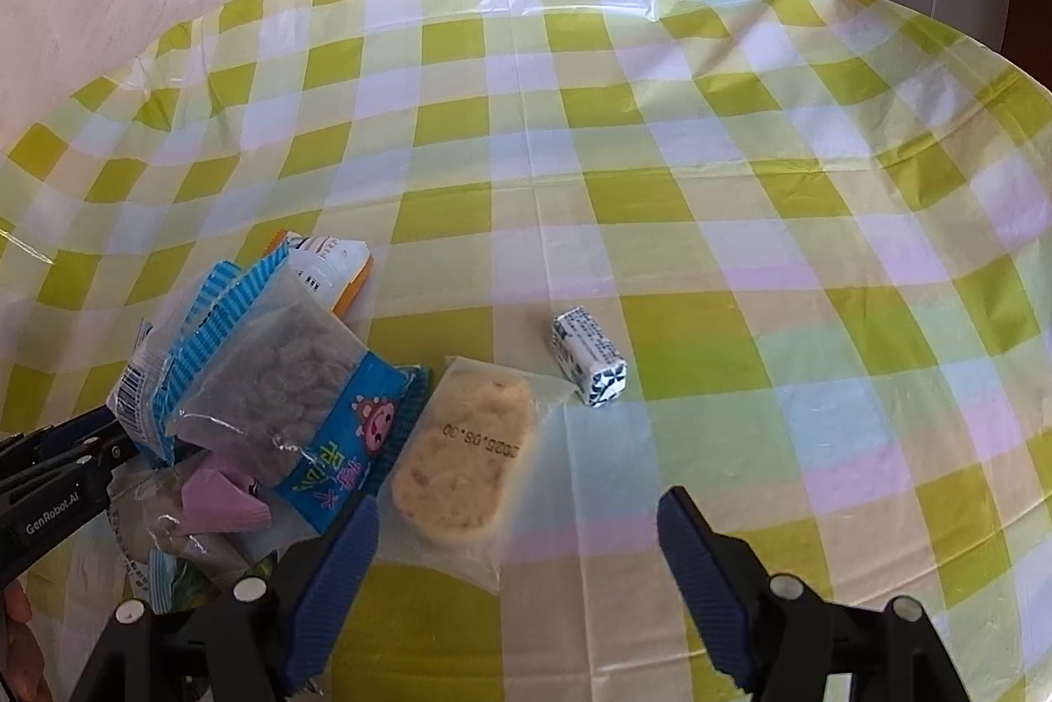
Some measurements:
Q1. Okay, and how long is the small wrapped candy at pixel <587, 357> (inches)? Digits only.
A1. 1.4

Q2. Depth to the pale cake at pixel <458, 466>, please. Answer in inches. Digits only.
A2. 5.5

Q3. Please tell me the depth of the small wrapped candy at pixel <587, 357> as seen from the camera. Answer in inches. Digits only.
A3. 6.2

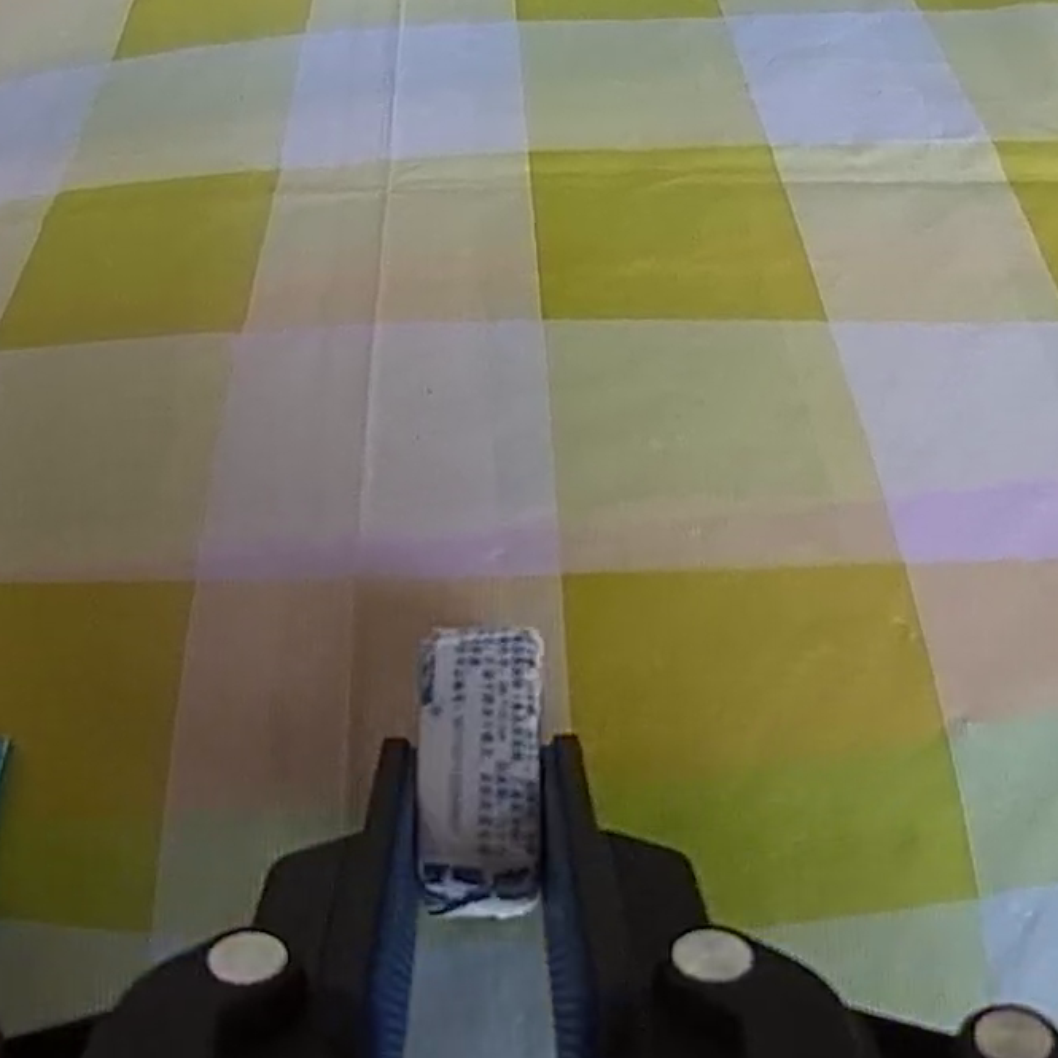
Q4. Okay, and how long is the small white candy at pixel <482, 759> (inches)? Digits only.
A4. 1.4

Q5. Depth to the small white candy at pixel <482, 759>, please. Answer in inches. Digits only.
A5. 4.4

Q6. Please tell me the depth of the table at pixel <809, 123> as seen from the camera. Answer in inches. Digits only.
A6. 8.2

